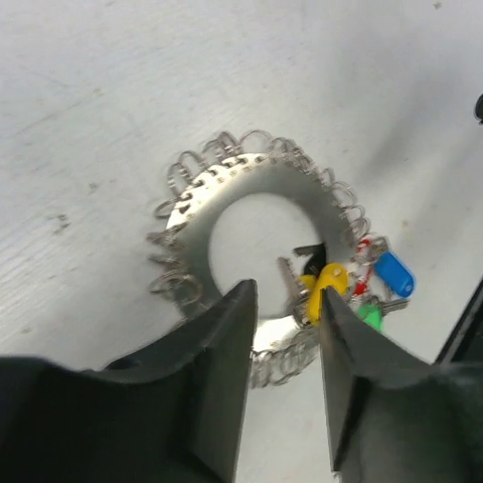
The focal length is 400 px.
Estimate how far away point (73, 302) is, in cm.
20.7
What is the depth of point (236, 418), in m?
0.109
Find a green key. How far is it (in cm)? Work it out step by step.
Location: (369, 312)
Edge pixels: (362, 305), (381, 325)
Size in pixels = √((381 − 362)² + (325 − 305)²) = 28 px
True size ≈ 2.3 cm
Depth = focal length × true size ÷ size in pixels = 400 × 2.3 ÷ 28 = 32.9 cm
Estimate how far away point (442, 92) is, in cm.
41.3
